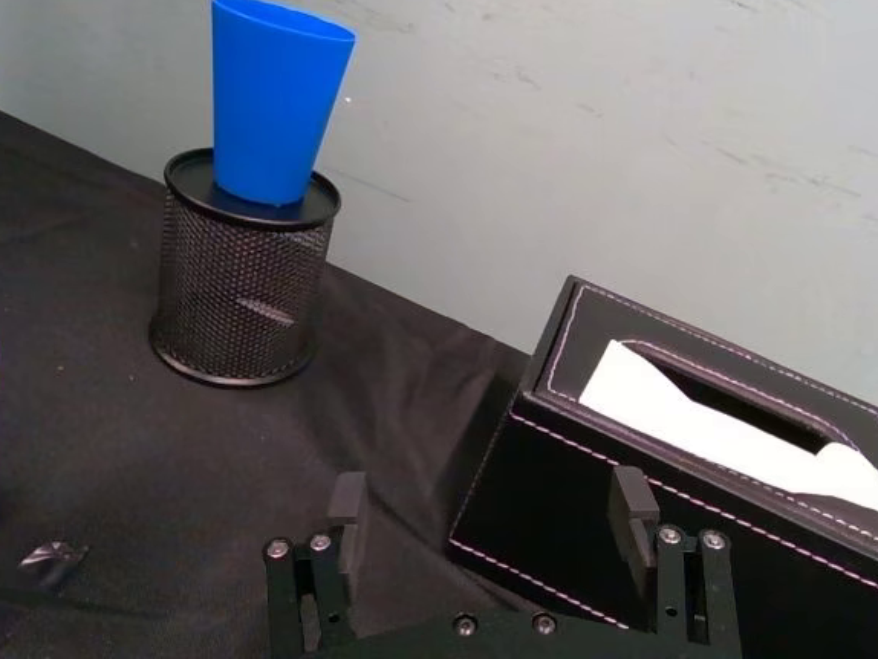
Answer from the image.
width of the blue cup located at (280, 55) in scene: 5.1 cm
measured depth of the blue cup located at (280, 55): 24.4 cm
